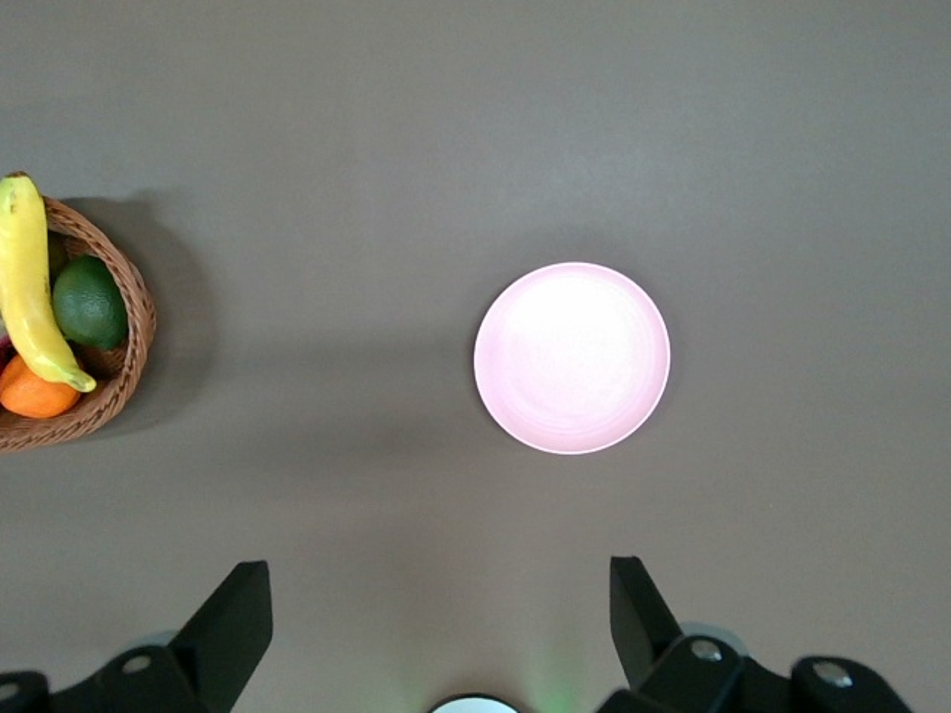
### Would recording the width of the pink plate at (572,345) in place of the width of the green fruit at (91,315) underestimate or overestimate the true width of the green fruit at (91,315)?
Overestimate.

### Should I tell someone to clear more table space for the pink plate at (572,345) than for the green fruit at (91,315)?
Yes.

